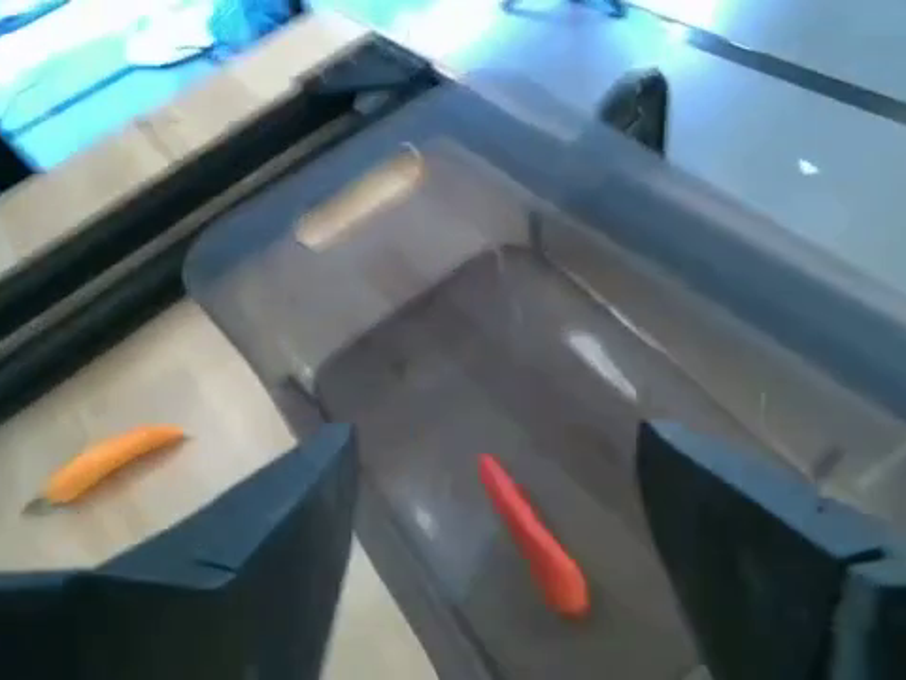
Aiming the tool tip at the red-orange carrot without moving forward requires 1.6 cm to the right and 7.9 cm down.
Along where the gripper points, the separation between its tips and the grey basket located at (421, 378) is 14.1 cm.
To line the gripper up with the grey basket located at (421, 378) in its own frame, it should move 2.3 cm to the left and 4.9 cm down.
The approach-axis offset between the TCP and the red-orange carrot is 7.5 cm.
